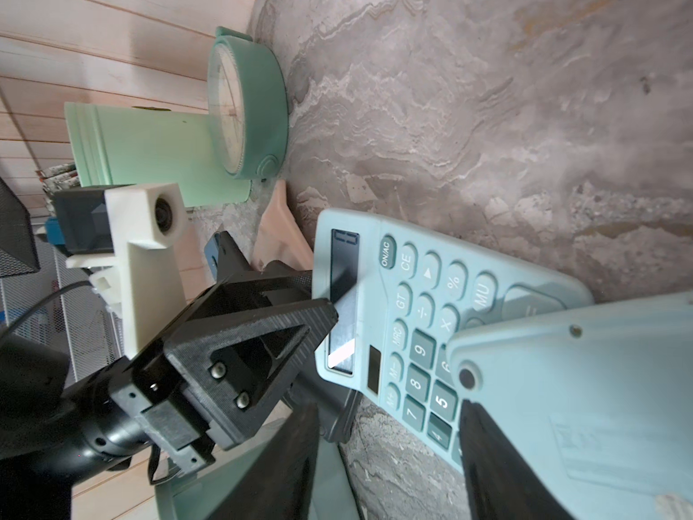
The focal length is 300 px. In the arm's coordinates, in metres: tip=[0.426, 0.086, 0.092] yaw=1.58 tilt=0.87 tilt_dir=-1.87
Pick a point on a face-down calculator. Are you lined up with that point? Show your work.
Face-down calculator: pixel (654, 378)
Where the gripper would land, going straight down: (473, 363)
Error right in the picture ≈ 0.053 m
Error up in the picture ≈ 0.015 m (measured in the arm's xy plane; from this camera angle, the point appears below the landing spot)
Picture right, in the arm's axes = (cos(yaw), sin(yaw)) = (cos(1.58), sin(1.58)) = (-0.009, 1.000)
Picture up, in the arm's axes = (-sin(yaw), cos(yaw)) = (-1.000, -0.009)
Move = error right * picture right + error up * picture up = 0.053 * (-0.009, 1.000) + 0.015 * (-1.000, -0.009) = (-0.015, 0.053) m
New position = tip + move = (0.426, 0.086) + (-0.015, 0.053) = (0.411, 0.139) m
Distance to move = sqrt((-0.015)^2 + 0.053^2) = 0.055 m
Lined up (within 0.02 m)? 0.055 >= 0.02, so no
